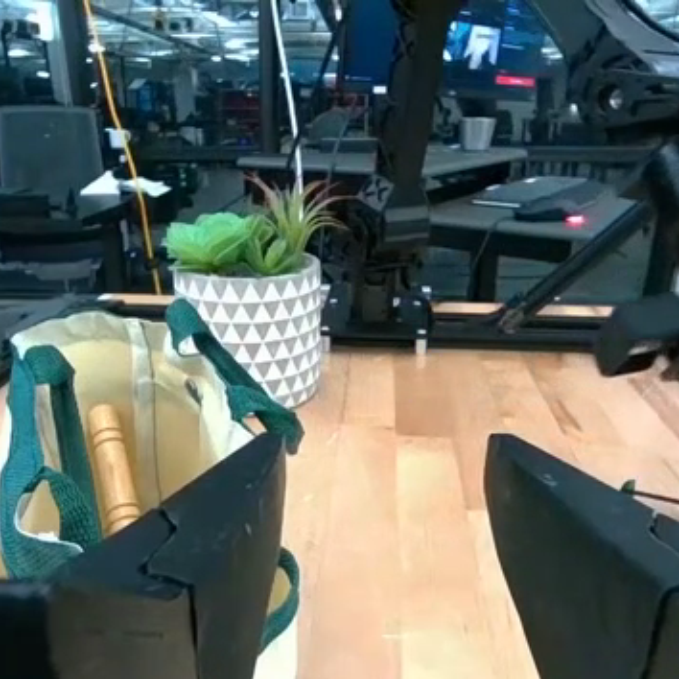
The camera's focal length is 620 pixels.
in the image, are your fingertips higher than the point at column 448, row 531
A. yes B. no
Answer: A
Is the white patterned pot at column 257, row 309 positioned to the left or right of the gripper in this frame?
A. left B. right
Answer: A
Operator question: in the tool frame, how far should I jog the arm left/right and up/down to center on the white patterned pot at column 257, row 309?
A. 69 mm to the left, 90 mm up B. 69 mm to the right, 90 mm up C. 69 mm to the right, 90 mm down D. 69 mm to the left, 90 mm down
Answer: D
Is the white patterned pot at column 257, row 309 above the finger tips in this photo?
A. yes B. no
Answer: A
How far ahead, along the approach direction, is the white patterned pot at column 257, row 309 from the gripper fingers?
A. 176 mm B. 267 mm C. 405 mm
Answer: C
